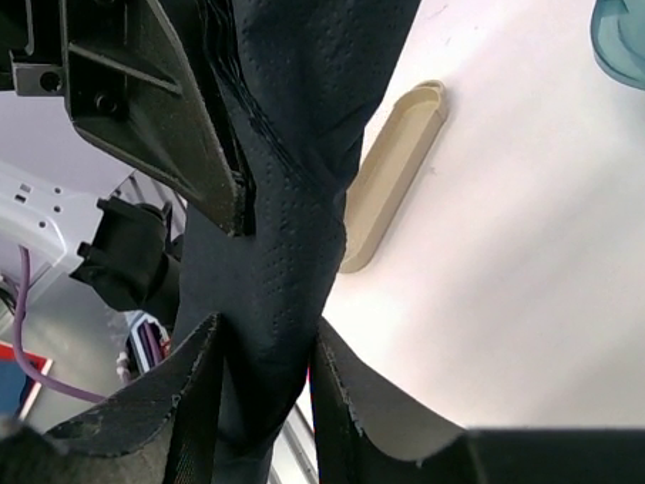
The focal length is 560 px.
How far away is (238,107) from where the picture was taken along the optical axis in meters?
0.106

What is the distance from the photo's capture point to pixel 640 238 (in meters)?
0.381

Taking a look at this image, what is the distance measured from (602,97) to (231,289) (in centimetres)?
41.7

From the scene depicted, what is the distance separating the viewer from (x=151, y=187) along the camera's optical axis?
0.756m

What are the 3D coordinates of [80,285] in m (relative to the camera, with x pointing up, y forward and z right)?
(-0.059, 0.734, -0.331)

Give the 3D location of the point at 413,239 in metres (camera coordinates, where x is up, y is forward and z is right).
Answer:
(0.001, 0.478, 0.076)

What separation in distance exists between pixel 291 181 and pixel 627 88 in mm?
425

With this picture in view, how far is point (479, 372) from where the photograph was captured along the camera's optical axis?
0.391 meters

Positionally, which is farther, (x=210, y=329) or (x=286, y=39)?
(x=210, y=329)

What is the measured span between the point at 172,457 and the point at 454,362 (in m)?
0.355

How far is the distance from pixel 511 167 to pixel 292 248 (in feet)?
1.277

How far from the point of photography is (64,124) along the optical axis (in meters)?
0.729

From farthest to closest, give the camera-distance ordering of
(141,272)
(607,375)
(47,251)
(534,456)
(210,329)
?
(141,272) > (47,251) > (607,375) > (210,329) > (534,456)

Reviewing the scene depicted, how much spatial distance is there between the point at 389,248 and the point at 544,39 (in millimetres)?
233

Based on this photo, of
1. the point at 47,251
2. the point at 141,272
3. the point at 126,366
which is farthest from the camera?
the point at 126,366

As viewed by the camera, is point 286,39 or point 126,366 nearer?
point 286,39

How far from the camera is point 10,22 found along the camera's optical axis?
0.753 ft

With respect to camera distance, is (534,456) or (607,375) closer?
(534,456)

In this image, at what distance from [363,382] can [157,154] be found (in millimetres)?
83

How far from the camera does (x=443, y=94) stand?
1.721ft

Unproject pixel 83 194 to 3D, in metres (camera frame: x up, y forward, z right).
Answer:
(0.042, 0.472, -0.209)

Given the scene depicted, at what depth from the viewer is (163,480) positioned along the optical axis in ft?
0.215

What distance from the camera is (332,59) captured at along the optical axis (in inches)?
3.94
